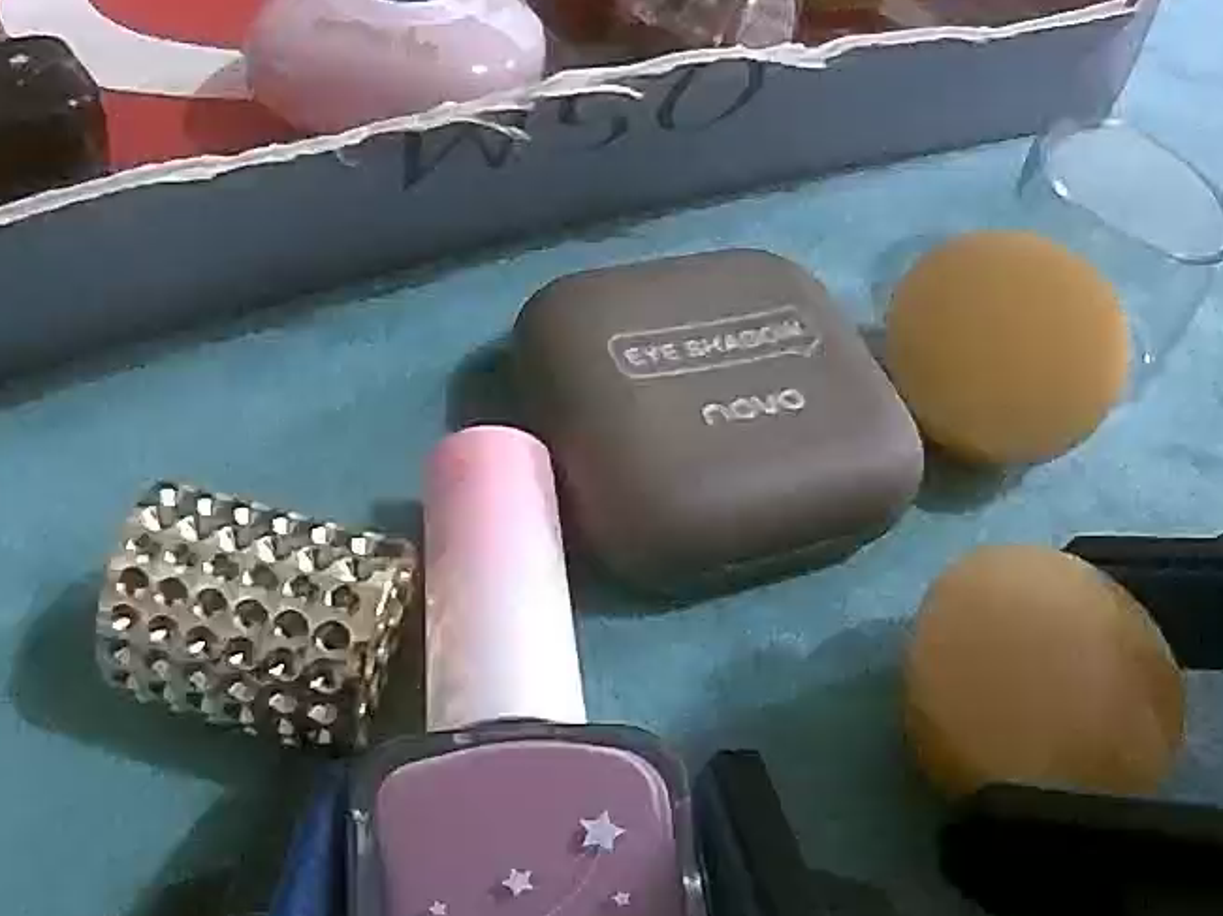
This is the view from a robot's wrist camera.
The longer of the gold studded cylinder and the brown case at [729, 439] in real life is the brown case.
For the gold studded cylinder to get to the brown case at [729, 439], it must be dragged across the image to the right.
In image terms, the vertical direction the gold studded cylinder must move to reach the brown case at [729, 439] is up.
